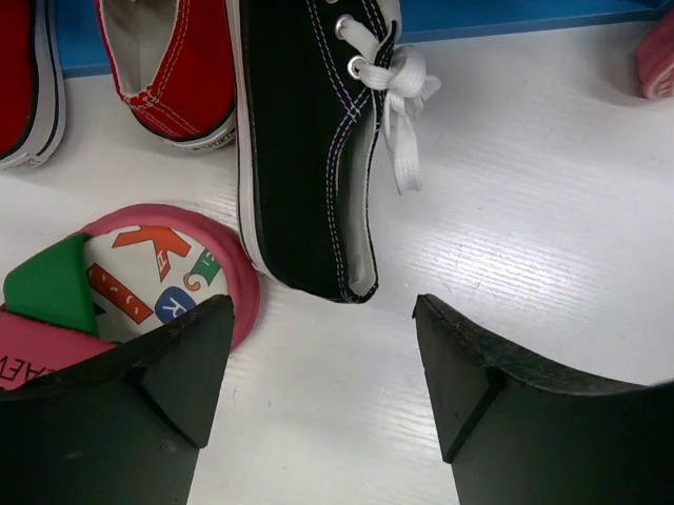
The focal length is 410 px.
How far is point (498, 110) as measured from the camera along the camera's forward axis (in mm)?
254

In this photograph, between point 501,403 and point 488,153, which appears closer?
point 501,403

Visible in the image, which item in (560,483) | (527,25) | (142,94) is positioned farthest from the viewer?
(527,25)

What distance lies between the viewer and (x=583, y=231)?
0.825 feet

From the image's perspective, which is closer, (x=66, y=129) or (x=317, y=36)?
(x=317, y=36)

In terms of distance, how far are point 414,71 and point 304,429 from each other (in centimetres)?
20.8

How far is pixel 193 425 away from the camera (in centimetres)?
11.2

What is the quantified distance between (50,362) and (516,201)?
26.0 centimetres

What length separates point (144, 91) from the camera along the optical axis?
0.552 ft

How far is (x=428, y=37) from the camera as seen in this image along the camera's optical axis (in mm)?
252

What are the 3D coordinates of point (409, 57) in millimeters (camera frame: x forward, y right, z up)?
(165, 28, 81)

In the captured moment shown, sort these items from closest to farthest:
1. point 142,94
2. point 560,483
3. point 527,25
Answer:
point 560,483 < point 142,94 < point 527,25

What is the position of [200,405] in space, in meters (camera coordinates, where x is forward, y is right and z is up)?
(0.117, -0.040, -0.042)

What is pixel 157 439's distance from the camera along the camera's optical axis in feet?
0.30

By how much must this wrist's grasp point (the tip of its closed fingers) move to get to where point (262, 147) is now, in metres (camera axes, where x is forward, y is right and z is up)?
(0.044, -0.030, 0.068)

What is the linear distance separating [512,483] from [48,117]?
27.6 centimetres

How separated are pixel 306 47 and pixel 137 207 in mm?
131

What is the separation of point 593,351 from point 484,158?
13.6 cm

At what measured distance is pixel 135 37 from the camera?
0.22m

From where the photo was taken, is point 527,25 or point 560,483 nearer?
point 560,483

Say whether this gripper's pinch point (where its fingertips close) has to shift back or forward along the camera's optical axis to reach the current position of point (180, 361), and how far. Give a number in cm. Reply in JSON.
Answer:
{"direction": "back", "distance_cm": 4.6}

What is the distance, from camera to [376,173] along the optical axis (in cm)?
25.5

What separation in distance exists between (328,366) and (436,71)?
195 mm

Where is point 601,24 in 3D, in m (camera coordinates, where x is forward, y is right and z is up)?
(0.253, 0.163, 0.145)

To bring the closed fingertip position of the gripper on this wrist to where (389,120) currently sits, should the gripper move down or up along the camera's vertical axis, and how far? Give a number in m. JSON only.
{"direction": "up", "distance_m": 0.074}

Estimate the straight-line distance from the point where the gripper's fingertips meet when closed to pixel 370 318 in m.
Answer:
0.11

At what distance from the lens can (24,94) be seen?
215mm
